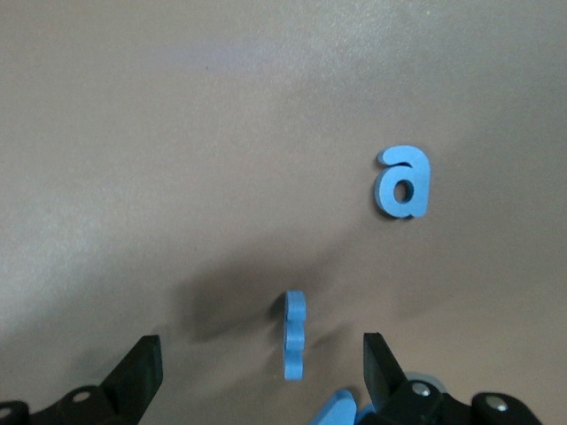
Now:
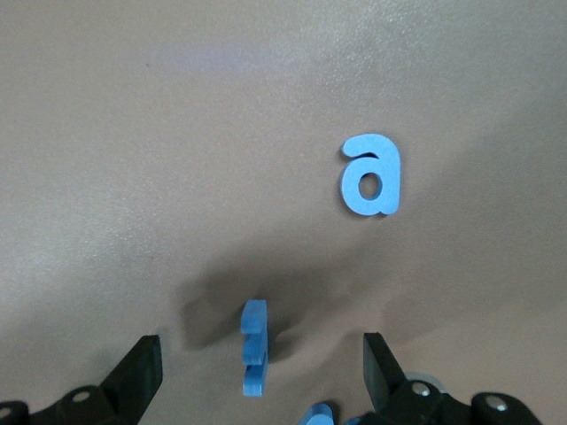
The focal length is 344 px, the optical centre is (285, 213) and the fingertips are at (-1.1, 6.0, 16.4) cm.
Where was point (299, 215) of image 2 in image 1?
[331, 215]
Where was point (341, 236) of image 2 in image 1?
[372, 235]
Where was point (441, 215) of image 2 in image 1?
[460, 219]
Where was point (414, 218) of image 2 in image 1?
[438, 220]
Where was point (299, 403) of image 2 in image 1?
[323, 389]
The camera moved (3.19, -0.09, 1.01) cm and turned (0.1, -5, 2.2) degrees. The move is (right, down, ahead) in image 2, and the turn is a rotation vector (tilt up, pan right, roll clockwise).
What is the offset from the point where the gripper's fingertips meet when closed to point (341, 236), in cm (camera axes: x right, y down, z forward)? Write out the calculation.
In image 1: (372, 235)
Lens distortion: small
Without the rotation = (372, 235) rotated by (-0.1, 5, -2.2) degrees = (406, 232)
Disparity in x = 406 − 341 = 65 px
Pixels from centre = 406 − 285 = 121 px
Depth = (focal length × move right − pixels from centre × move ahead) / disparity = (344 × 3.19 − 121 × 1.01) / 65 = (1097.36 − 122.21) / 65 = 975.15 / 65 = 15.0 cm
Right of the camera = (x − centre x) × depth / focal length = (341 − 285) × 15.0 / 344 = 2.4 cm
Down from the camera = (y − centre y) × depth / focal length = (236 − 213) × 15.0 / 344 = 1.0 cm
Offset = (right, down, depth) − fingertips = (2.4, 1.0, 15.0) − (-1.1, 6.0, 16.4) = (3.5, -5.0, -1.4) cm
Is that point where the fingertips would close? no
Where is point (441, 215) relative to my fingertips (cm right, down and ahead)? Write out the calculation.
In image 1: (460, 219)
Lens distortion: small
Without the rotation = (460, 219) rotated by (-0.1, 5, -2.2) degrees = (500, 212)
Disparity in x = 500 − 441 = 59 px
Pixels from centre = 500 − 285 = 215 px
Depth = (focal length × move right − pixels from centre × move ahead) / disparity = (344 × 3.19 − 215 × 1.01) / 59 = (1097.36 − 217.15) / 59 = 880.21 / 59 = 14.9 cm
Right of the camera = (x − centre x) × depth / focal length = (441 − 285) × 14.9 / 344 = 6.8 cm
Down from the camera = (y − centre y) × depth / focal length = (215 − 213) × 14.9 / 344 = 0.1 cm
Offset = (right, down, depth) − fingertips = (6.8, 0.1, 14.9) − (-1.1, 6.0, 16.4) = (7.9, -5.9, -1.5) cm
Is that point where the fingertips would close? no
